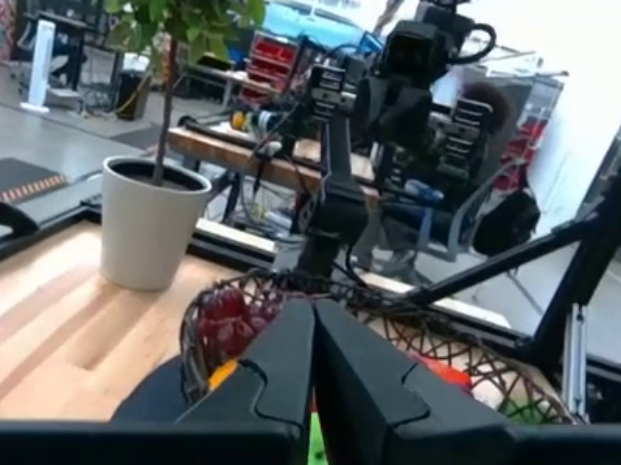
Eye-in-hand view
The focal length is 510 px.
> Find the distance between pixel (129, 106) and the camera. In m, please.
5.620 m, roughly.
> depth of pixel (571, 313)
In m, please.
It's 0.749 m away.
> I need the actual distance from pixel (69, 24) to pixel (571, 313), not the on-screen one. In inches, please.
That's roughly 224.6 in.
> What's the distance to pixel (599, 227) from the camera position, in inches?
Maybe 28.5 in.
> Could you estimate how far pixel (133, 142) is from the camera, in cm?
It's 492.3 cm away.
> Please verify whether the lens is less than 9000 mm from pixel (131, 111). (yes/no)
yes
